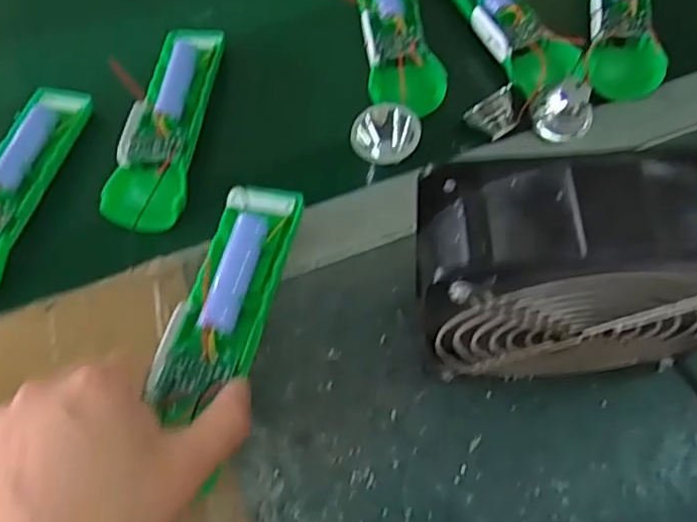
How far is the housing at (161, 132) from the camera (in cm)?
44.4
